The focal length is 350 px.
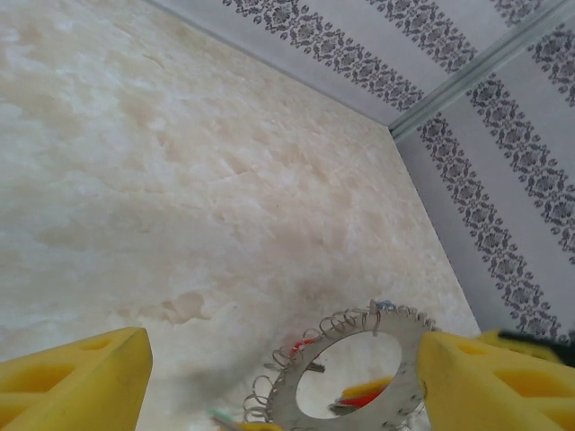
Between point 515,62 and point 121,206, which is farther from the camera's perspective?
point 515,62

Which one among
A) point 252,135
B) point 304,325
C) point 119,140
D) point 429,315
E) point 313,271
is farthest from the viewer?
point 429,315

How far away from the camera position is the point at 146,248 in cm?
30.8

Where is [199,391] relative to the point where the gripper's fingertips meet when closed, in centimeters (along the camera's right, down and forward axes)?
(-6.6, 10.3, 18.3)

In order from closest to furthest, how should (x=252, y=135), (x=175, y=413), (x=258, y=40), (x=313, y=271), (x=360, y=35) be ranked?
1. (x=175, y=413)
2. (x=313, y=271)
3. (x=252, y=135)
4. (x=258, y=40)
5. (x=360, y=35)

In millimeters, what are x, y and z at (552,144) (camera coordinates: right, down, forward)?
(525, -144, 676)

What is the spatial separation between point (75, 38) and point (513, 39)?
0.819m

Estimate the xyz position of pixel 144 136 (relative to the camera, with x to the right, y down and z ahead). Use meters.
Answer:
(-0.143, -0.086, 0.366)

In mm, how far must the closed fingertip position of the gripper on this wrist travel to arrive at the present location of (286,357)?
273

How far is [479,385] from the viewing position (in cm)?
6.7

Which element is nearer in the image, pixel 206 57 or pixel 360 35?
pixel 206 57

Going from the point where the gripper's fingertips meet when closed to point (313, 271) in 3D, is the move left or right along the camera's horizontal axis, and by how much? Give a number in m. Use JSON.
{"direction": "right", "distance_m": 0.038}

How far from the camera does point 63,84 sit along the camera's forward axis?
0.332 meters

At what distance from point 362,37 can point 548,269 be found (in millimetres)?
560

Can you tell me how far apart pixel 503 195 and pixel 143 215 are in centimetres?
71.7

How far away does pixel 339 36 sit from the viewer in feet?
2.140

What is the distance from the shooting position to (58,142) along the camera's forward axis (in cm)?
30.2

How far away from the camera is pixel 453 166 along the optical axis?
0.816 meters

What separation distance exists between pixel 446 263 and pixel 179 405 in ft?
1.990

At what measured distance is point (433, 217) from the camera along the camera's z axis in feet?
2.734

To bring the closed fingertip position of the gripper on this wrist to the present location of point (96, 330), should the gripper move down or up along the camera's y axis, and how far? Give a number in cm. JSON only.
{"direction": "down", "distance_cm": 4.6}

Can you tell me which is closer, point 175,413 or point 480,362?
point 480,362

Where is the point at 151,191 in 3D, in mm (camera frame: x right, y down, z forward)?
(-125, -26, 339)

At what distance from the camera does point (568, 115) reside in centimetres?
66.3

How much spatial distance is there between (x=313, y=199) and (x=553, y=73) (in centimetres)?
58.6

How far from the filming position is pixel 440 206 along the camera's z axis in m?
0.826
